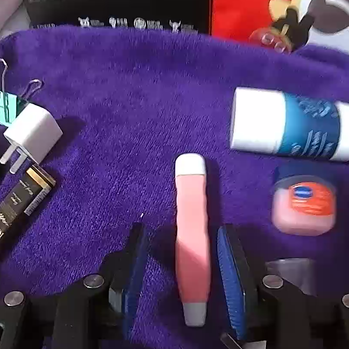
1. Of the pink tube seen at (191, 223) and the purple towel seen at (126, 111), which is a longer way from the camera? Tell me briefly.
I'd go with the purple towel.
2. The brown tube seen at (11, 215) vs the teal binder clip seen at (3, 105), which is nearer the lens? Tell me briefly.
It looks like the brown tube is nearer.
3. farther from camera: the white charger seen at (32, 133) or the small pink jar seen at (304, 204)? Tell me briefly.
My answer is the white charger.
4. What's the distance to the blue-and-white stick seen at (297, 125) from the camera position? A rough figure will do. Tell me briefly.
I'd estimate 0.13 meters.
